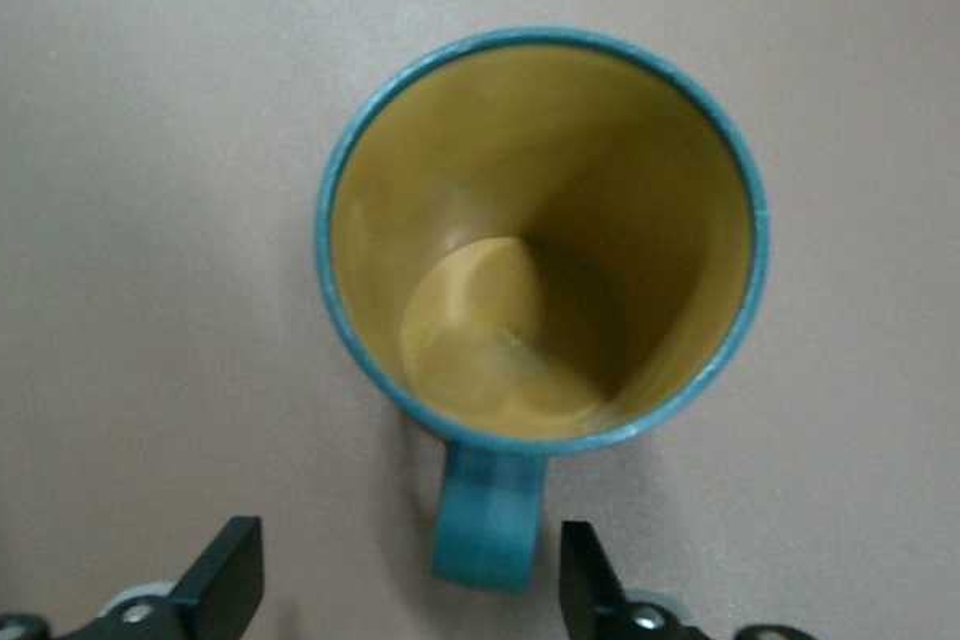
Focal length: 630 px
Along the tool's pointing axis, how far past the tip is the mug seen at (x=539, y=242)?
0.054 m.
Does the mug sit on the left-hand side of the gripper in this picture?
No.
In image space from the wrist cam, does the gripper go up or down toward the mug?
Up.
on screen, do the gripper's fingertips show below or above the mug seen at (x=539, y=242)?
Below.
